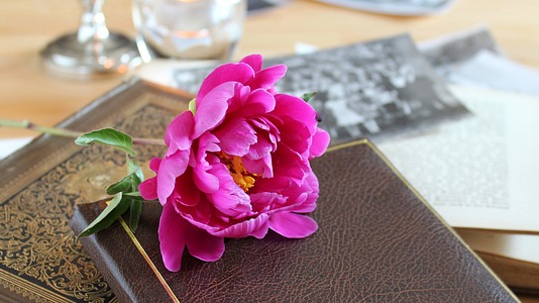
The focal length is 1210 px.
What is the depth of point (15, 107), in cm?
81.5
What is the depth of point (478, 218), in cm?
68.3
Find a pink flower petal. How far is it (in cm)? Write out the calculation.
Location: (172, 237)
Edge pixels: (170, 203), (173, 270)
Span in the image = √((173 - 170)² + (270 - 203)²) = 67 px
Physical span ≈ 3.2 cm
Depth = focal length · physical span / span in the image = 1210 · 3.2 / 67 = 57.8 cm
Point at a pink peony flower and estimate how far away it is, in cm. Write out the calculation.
Location: (236, 164)
Edge pixels: (174, 269), (285, 67)
Span in the image = √((285 - 174)² + (269 - 67)²) = 230 px
Physical span ≈ 10.9 cm
Depth = focal length · physical span / span in the image = 1210 · 10.9 / 230 = 57.3 cm
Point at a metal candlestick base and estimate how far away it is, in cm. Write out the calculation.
Location: (91, 56)
Edge pixels: (42, 58), (138, 55)
Span in the image = √((138 - 42)² + (58 - 55)²) = 96 px
Physical span ≈ 6.9 cm
Depth = focal length · physical span / span in the image = 1210 · 6.9 / 96 = 87.0 cm
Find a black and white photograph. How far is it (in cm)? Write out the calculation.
Location: (371, 90)
Edge pixels: (266, 62), (466, 110)
Span in the image = √((466 - 266)² + (110 - 62)²) = 206 px
Physical span ≈ 13.7 cm
Depth = focal length · physical span / span in the image = 1210 · 13.7 / 206 = 80.5 cm
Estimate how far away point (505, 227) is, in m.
0.676
